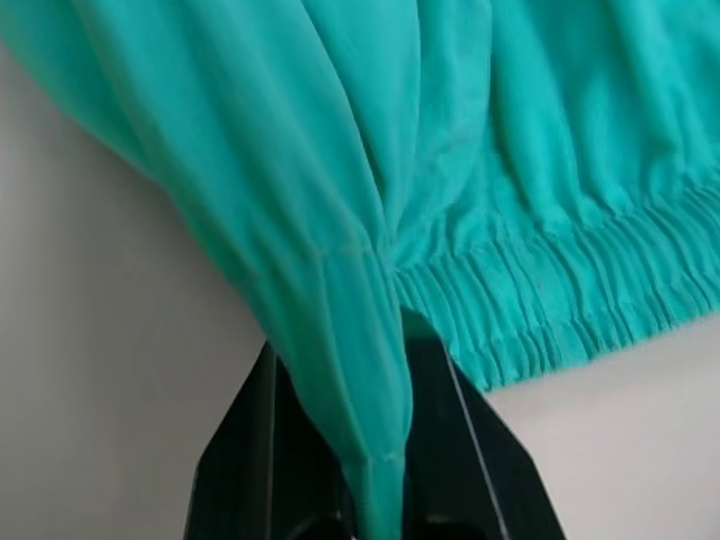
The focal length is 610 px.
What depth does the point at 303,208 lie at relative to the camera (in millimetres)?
62

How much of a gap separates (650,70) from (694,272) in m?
0.039

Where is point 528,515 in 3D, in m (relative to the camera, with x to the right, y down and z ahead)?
(0.016, 0.023, 0.059)

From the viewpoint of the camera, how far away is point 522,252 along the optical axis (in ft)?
0.353

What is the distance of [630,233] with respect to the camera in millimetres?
114

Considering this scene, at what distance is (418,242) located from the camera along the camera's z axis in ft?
0.335

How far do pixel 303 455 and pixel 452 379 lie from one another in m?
0.018

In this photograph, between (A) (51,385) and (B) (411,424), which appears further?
(A) (51,385)

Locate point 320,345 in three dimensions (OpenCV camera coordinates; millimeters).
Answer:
(-4, 7, 60)

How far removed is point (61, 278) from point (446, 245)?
2.61 inches

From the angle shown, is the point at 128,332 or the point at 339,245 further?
the point at 128,332

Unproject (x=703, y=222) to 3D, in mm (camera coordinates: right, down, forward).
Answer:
(64, -9, 118)

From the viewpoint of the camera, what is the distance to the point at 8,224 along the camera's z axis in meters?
0.102

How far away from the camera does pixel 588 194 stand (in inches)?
4.56

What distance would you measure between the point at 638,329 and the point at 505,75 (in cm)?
5.1

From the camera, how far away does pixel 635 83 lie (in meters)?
0.119

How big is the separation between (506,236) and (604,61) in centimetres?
4.1

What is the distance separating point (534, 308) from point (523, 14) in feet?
0.179

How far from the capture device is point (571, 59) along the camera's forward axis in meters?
0.117

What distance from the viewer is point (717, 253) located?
0.116 meters
